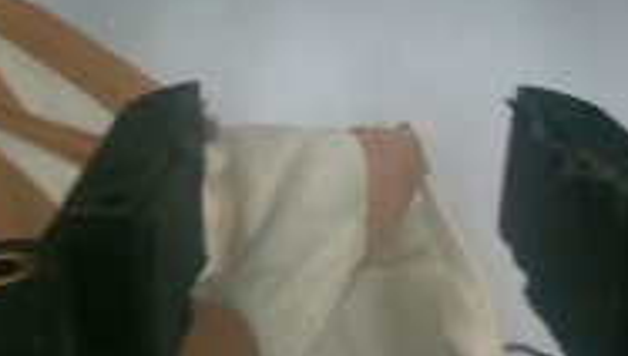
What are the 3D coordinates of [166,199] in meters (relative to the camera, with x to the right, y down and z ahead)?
(-0.015, 0.002, 0.075)

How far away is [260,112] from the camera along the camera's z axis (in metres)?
0.162

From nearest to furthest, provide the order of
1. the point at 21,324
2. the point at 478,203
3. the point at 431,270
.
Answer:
1. the point at 21,324
2. the point at 431,270
3. the point at 478,203

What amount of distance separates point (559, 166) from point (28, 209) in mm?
95

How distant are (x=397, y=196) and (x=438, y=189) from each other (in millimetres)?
36

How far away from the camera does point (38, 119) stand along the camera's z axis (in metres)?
0.161

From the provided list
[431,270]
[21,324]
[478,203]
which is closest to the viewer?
[21,324]

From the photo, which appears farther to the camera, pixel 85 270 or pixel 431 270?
pixel 431 270

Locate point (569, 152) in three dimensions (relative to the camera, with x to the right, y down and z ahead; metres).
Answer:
(0.030, -0.003, 0.086)

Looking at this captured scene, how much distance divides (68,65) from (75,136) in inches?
0.77

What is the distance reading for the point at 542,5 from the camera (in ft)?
0.566

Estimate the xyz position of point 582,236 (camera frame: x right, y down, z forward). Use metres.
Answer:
(0.030, 0.006, 0.084)

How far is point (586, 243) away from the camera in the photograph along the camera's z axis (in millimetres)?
83

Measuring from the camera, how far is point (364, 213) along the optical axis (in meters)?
0.113

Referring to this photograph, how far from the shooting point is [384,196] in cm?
11.8

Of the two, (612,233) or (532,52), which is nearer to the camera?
(612,233)

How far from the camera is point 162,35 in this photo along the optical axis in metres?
0.171

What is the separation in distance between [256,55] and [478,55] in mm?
51

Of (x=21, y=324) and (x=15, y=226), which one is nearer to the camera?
(x=21, y=324)

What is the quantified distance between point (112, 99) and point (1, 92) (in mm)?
26

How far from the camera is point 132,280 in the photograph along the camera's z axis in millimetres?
71

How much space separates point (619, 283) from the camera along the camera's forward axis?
0.254 ft
